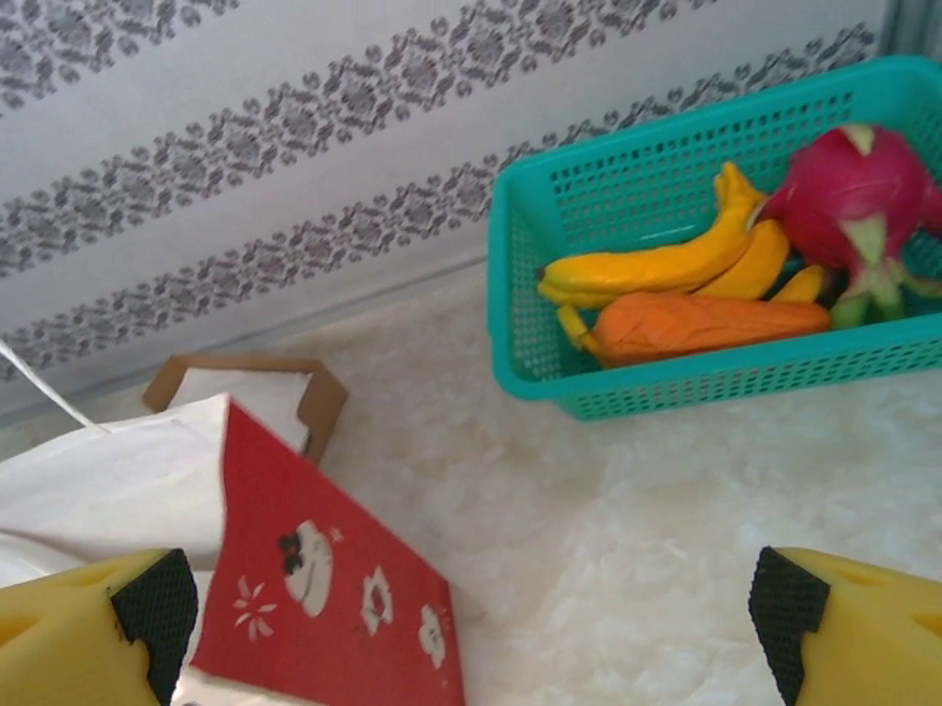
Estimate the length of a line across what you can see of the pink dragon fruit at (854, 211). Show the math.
Real size ≈ 12.8 cm
Endpoints: (808, 147), (912, 291)
Size in the image = √((912 − 808)² + (291 − 147)²) = 178 px
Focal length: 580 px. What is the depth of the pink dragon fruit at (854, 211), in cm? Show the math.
Distance from the camera = focal length × real size / size in the image = 580 × 12.8 / 178 = 41.7 cm
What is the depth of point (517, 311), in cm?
45.5
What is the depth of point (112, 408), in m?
0.715
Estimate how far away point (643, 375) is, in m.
0.365
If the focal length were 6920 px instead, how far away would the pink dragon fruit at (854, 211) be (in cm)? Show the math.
Distance from the camera = focal length × real size / size in the image = 6920 × 12.8 / 178 = 497.6 cm
